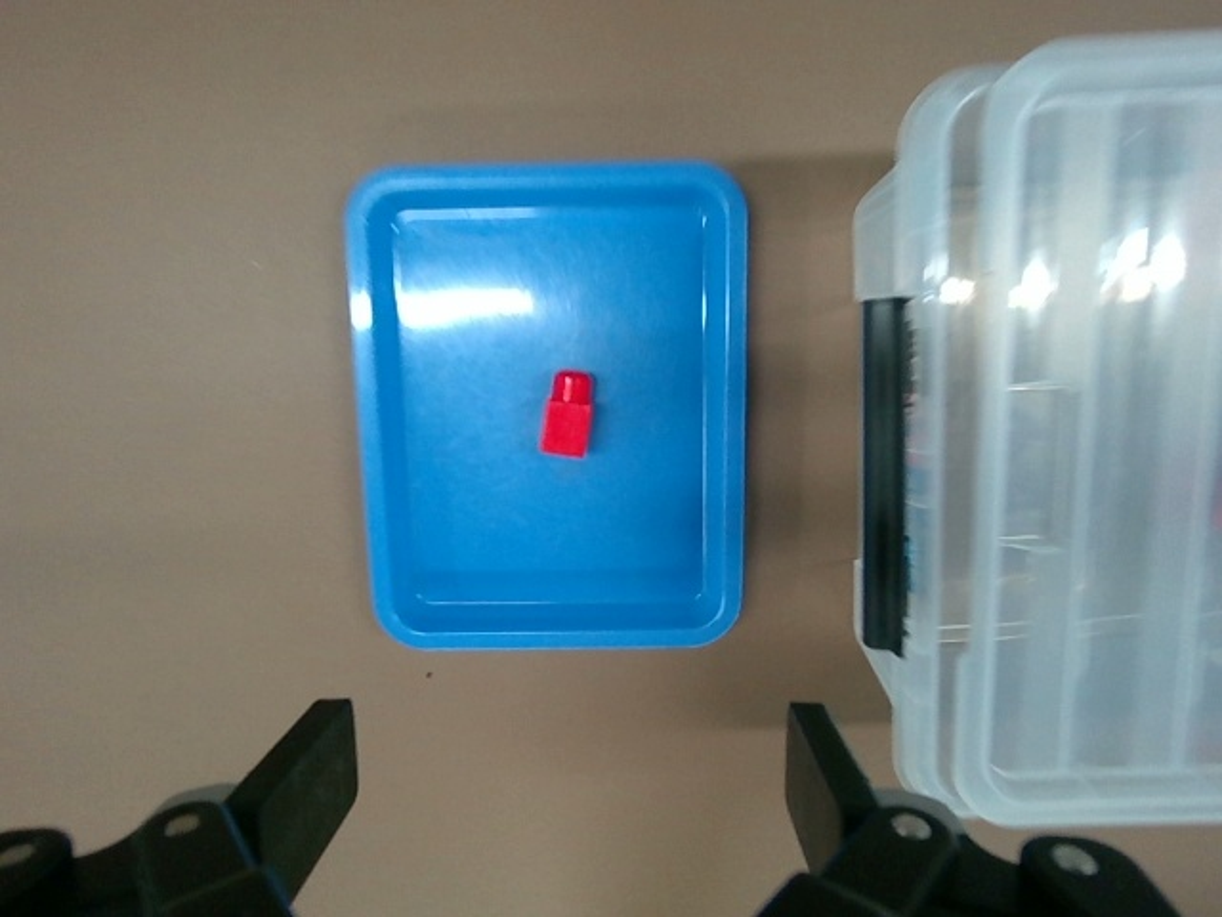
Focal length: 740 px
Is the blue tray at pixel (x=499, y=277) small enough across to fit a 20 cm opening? No.
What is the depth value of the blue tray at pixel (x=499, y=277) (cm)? 51.4 cm.
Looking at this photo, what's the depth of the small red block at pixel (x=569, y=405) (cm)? 50.0 cm.
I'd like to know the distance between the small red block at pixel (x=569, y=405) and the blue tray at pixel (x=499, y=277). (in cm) 10.4 cm.
